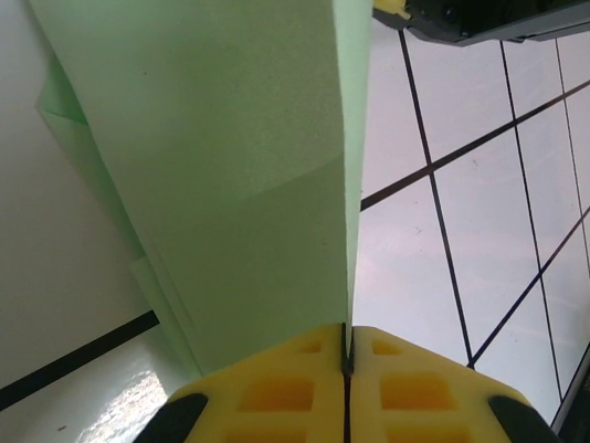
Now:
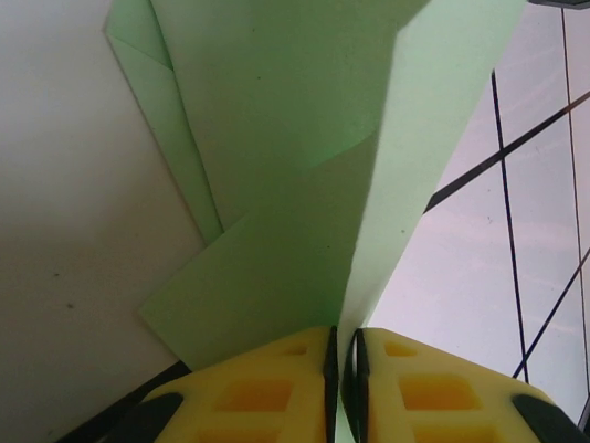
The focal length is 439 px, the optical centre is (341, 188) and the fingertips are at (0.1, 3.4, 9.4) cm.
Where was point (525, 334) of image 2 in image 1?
[470, 339]
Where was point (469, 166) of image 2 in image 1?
[388, 181]
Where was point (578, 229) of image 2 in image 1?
[534, 237]
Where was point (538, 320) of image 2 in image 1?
[488, 326]
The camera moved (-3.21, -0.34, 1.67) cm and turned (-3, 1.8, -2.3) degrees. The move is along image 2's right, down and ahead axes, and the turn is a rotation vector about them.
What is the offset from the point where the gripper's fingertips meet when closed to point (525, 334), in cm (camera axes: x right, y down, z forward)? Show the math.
Same point in image 1: (470, 339)
Lens distortion: small
Corrected for the turn = (470, 339) rotated by (3, -1.8, 2.3) degrees = (448, 317)
Shift in x = 448 - 525 = -77 px
Pixels from centre = 448 - 341 = 107 px
Depth = (focal length × move right - pixels from centre × move ahead) / shift = (439 × (-3.21) - 107 × 1.67) / (-77) = (-1409.19 - 178.69) / (-77) = -1587.88 / (-77) = 20.6 cm
Right of the camera = (x - centre x) × depth / focal length = (525 - 341) × 20.6 / 439 = 8.6 cm
Down from the camera = (y - centre y) × depth / focal length = (334 - 188) × 20.6 / 439 = 6.9 cm
From the fingertips = (right, down, depth) - fingertips = (8.6, 6.9, 20.6) - (0.1, 3.4, 9.4) = (8.5, 3.5, 11.2) cm
Between the fingers? no
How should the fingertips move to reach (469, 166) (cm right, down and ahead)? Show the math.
Same point in image 1: (388, 181)
Lens distortion: small
Corrected for the turn = (388, 181) rotated by (3, -1.8, 2.3) degrees = (375, 160)
Shift in x = 375 - 469 = -94 px
Pixels from centre = 375 - 341 = 34 px
Depth = (focal length × move right - pixels from centre × move ahead) / shift = (439 × (-3.21) - 34 × 1.67) / (-94) = (-1409.19 - 56.78) / (-94) = -1465.97 / (-94) = 15.6 cm
Right of the camera = (x - centre x) × depth / focal length = (469 - 341) × 15.6 / 439 = 4.5 cm
Down from the camera = (y - centre y) × depth / focal length = (166 - 188) × 15.6 / 439 = -0.8 cm
From the fingertips = (right, down, depth) - fingertips = (4.5, -0.8, 15.6) - (0.1, 3.4, 9.4) = (4.4, -4.2, 6.2) cm
Between the fingers? no
